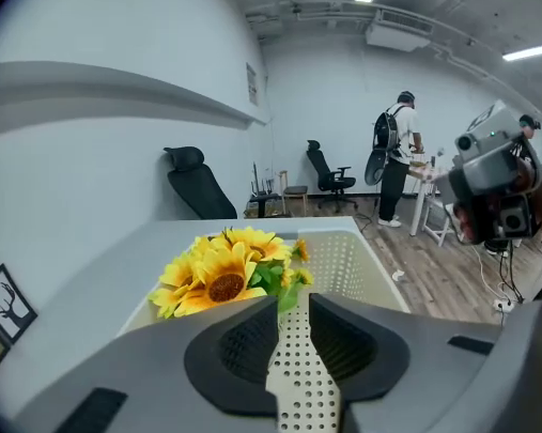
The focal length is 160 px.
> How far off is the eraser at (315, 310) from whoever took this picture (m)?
no eraser visible
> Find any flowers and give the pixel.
(223, 273)
